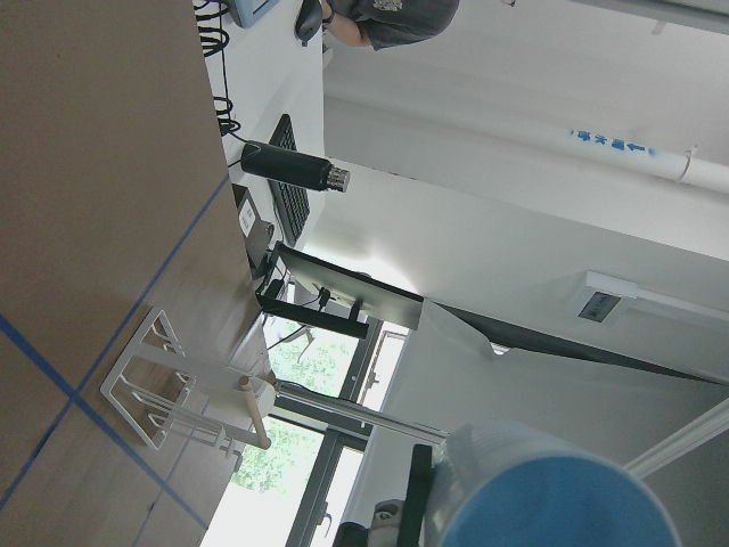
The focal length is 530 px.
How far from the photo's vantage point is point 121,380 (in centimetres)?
69.3

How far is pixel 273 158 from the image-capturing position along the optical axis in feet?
3.612

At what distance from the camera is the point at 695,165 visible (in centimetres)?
232.1

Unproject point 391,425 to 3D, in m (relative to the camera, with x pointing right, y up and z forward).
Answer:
(0.070, -0.398, 1.414)

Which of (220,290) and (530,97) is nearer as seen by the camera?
(220,290)

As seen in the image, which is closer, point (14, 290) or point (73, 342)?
point (14, 290)

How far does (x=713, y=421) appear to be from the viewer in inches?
36.77

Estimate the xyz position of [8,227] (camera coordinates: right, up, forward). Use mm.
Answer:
(-307, 42, 454)

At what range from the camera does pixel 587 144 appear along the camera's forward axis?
2.380 m

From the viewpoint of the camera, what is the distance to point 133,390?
714 mm

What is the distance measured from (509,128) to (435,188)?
44.9 cm

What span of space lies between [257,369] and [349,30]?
1087 mm

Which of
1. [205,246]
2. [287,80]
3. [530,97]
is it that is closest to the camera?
[205,246]

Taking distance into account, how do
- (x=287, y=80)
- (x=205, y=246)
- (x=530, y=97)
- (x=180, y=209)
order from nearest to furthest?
(x=180, y=209) < (x=205, y=246) < (x=287, y=80) < (x=530, y=97)

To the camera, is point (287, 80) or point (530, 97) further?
point (530, 97)

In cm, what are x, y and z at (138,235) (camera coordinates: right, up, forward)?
(-27.7, 5.0, 64.8)

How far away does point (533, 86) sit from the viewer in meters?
2.647

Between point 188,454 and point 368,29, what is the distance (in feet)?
4.429

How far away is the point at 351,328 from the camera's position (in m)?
1.293

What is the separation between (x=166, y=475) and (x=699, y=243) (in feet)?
7.563

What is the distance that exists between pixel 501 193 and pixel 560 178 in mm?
304

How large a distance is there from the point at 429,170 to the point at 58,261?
207.9cm

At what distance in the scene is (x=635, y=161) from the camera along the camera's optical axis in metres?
2.360
